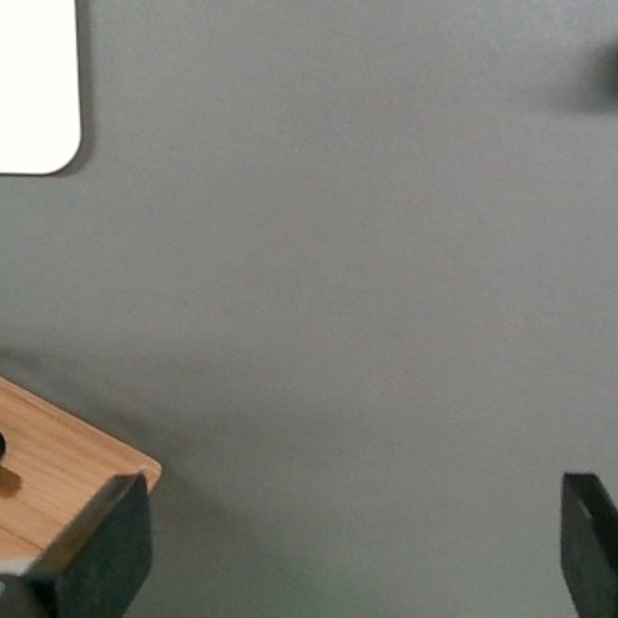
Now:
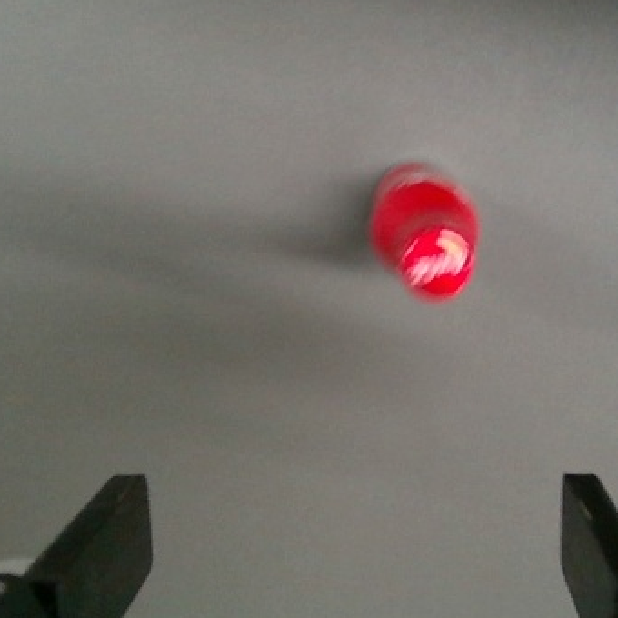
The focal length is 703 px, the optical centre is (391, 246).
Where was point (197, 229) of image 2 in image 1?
[510, 92]
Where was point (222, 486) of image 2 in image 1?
[554, 285]
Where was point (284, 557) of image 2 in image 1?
[607, 334]
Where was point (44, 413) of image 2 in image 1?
[419, 252]
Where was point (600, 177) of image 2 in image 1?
out of view
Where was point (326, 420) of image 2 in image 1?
out of view
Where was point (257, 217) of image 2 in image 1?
[551, 74]
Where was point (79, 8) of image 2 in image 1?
out of view
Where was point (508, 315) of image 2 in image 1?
out of view
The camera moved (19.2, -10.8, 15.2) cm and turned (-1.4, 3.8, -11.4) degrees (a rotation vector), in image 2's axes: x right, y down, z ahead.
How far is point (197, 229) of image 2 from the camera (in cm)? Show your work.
In image 1: (510, 92)
Lens distortion: small
With the camera's turn undone = (510, 92) rotated by (1.4, -3.8, 11.4) degrees = (493, 98)
Shift in x = 493 - 197 = 296 px
Pixels from centre = 493 - 391 = 102 px
Depth = (focal length × move right - pixels from centre × move ahead) / shift = (703 × 19.2 - 102 × 15.2) / 296 = (13497.6 - 1550.4) / 296 = 11947.2 / 296 = 40.4 cm
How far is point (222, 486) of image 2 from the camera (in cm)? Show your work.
In image 1: (554, 285)
Lens distortion: small
With the camera's turn undone = (554, 285) rotated by (1.4, -3.8, 11.4) degrees = (497, 294)
Shift in x = 497 - 222 = 275 px
Pixels from centre = 497 - 391 = 106 px
Depth = (focal length × move right - pixels from centre × move ahead) / shift = (703 × 19.2 - 106 × 15.2) / 275 = (13497.6 - 1611.2) / 275 = 11886.4 / 275 = 43.2 cm
